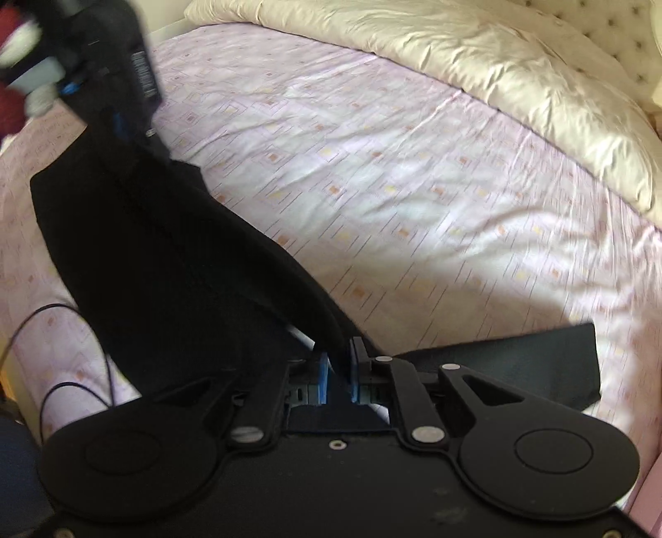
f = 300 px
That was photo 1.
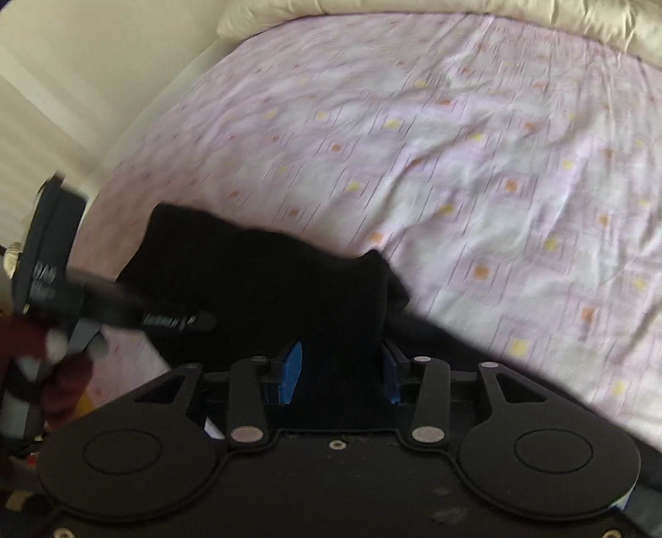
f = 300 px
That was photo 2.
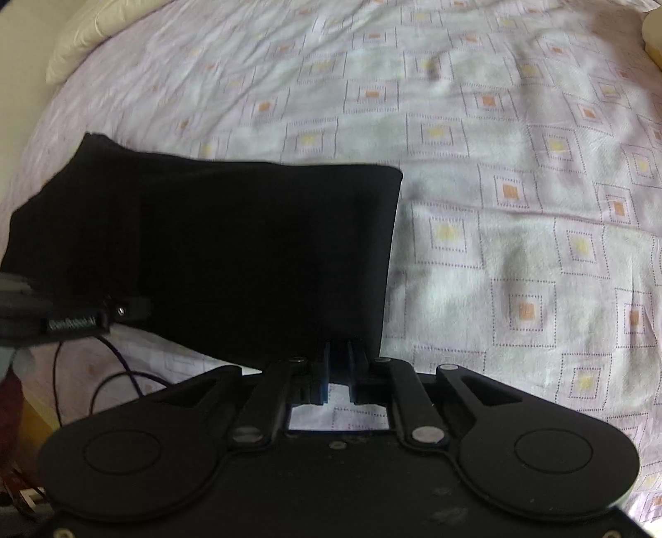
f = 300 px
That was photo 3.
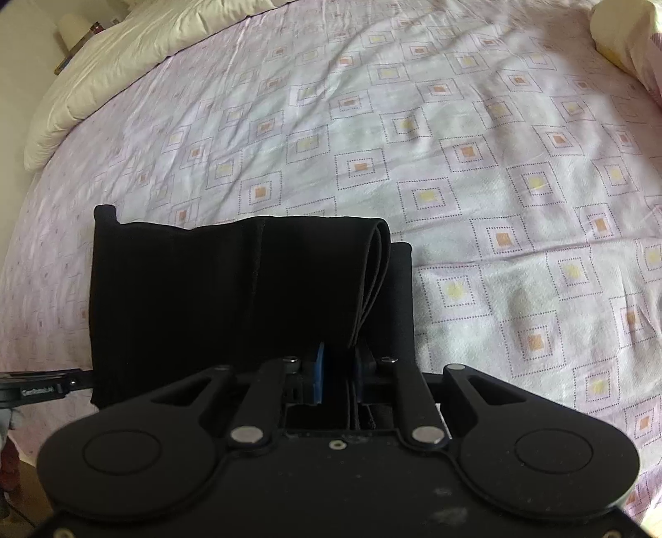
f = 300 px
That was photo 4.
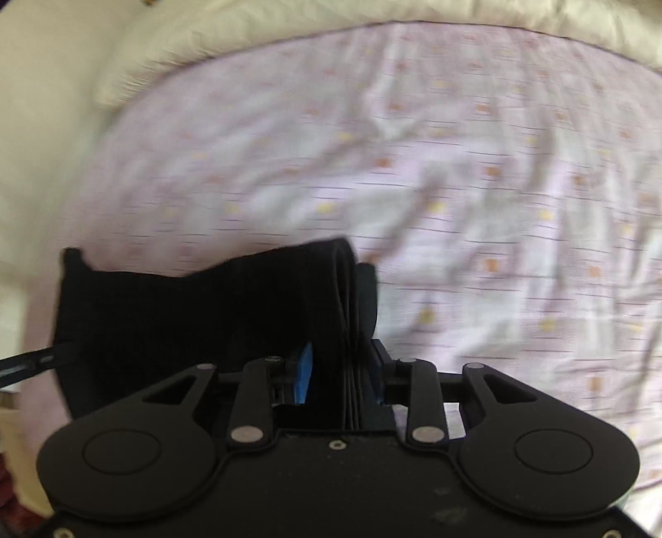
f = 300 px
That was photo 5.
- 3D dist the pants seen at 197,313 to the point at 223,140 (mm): 240
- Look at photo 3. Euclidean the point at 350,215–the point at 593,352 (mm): 175
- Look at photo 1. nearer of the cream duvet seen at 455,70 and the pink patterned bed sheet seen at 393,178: pink patterned bed sheet
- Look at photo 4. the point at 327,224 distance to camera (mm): 163
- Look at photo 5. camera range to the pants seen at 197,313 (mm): 175
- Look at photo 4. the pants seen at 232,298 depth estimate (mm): 170
